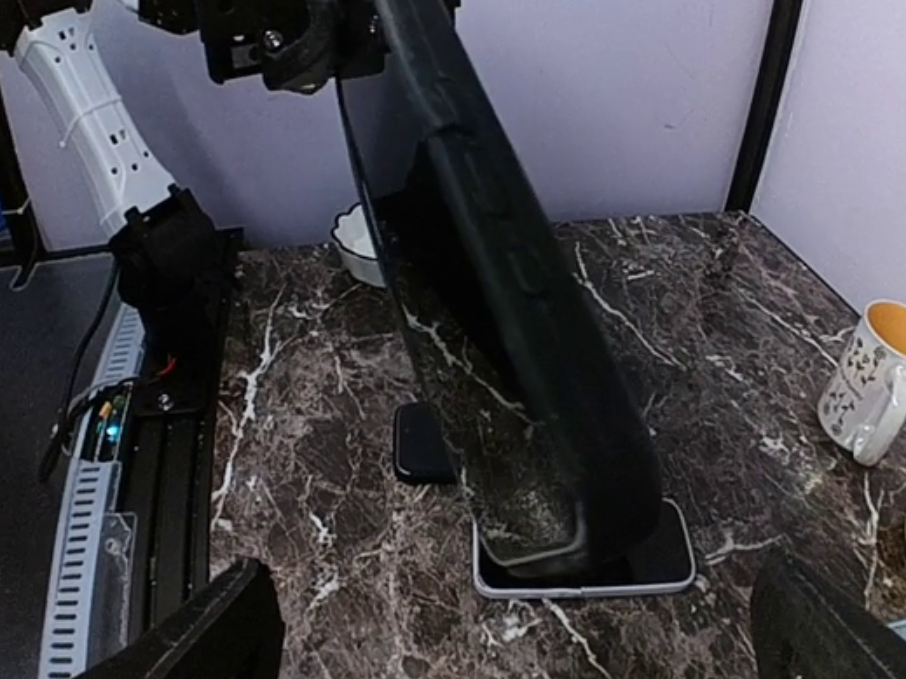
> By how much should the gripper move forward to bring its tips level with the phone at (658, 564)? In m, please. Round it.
0.19 m ahead.
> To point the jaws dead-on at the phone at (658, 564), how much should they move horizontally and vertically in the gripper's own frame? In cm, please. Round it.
Shift 10 cm to the right and 24 cm down.
